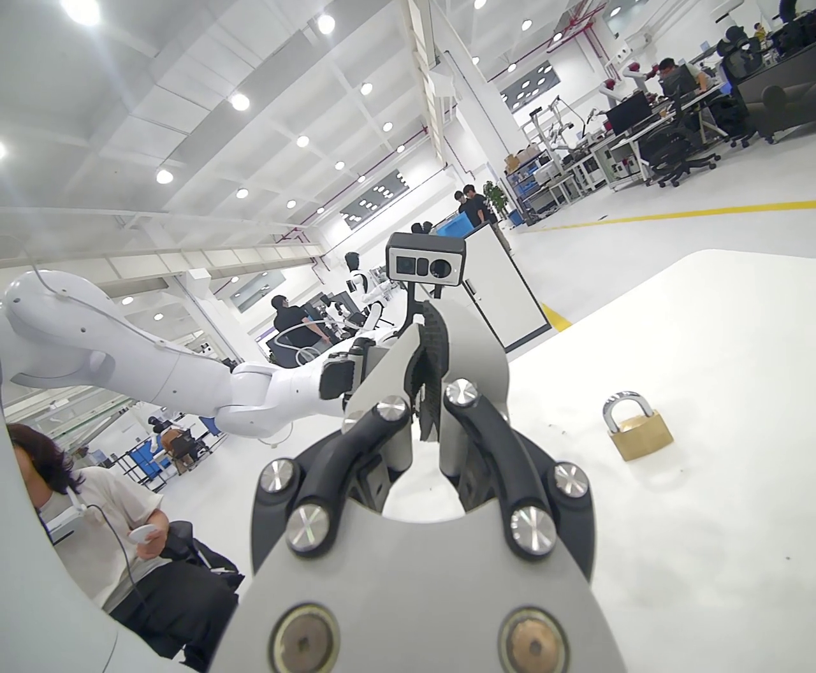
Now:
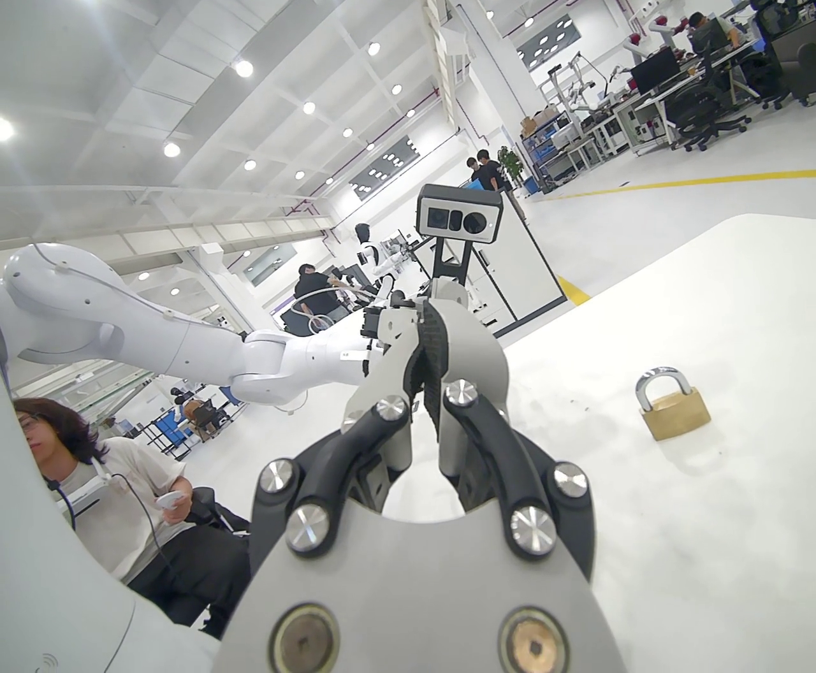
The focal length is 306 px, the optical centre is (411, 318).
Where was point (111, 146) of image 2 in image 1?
[105, 170]
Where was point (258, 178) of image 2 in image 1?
[250, 206]
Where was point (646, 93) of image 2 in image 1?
[620, 134]
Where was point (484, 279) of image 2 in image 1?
[470, 307]
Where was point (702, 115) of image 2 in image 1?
[674, 153]
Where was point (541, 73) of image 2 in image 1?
[523, 115]
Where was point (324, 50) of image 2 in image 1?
[318, 88]
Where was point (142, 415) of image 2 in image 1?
[116, 445]
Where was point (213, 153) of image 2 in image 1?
[207, 181]
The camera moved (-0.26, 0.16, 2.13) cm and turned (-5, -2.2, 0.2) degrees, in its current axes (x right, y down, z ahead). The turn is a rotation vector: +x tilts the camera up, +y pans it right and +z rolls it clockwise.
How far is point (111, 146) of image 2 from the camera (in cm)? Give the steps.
Match in image 1: (105, 170)
Lens distortion: too large to triangulate
Estimated depth ≈ 349.0 cm
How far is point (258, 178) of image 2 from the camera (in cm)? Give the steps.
Match in image 1: (250, 206)
Lens distortion: small
Without the rotation = (250, 206) rotated by (5, 2.2, -0.2) degrees = (259, 178)
Shift in x = 259 - 258 = 1 px, too small to triangulate
Estimated depth ≈ 556.2 cm
